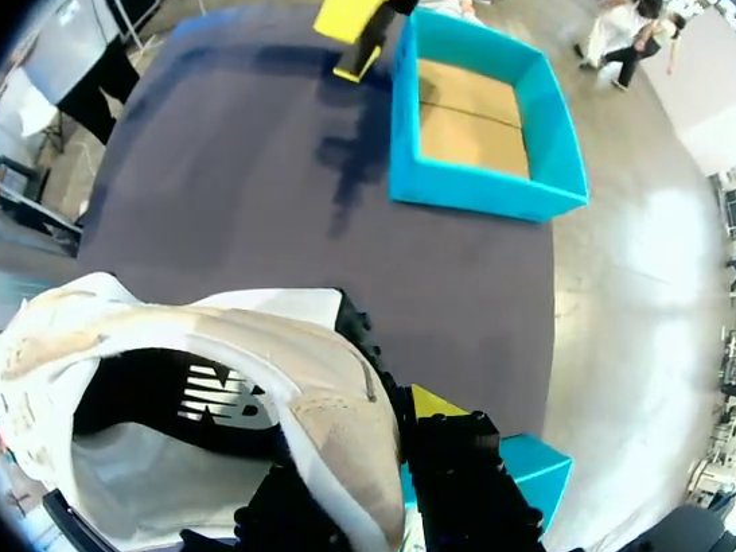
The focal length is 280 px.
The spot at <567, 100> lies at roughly 61 in from the camera.
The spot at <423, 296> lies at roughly 17 in from the camera.
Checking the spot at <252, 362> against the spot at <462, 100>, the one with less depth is the spot at <252, 362>.
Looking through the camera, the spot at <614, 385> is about 54 in away.
